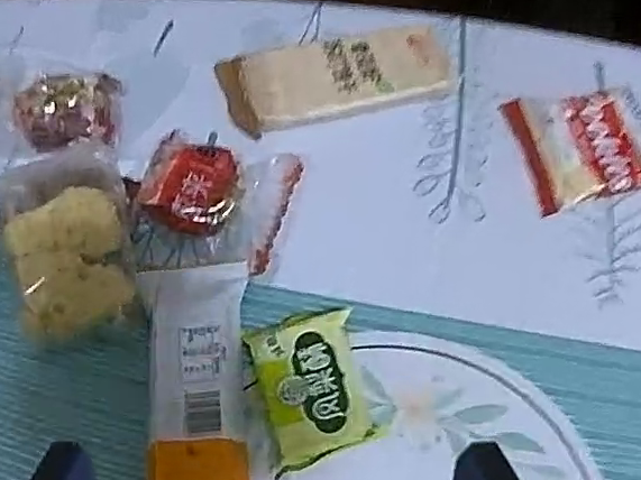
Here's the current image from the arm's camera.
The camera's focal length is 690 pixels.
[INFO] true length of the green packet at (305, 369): 6.0 cm
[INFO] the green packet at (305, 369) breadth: 4.0 cm
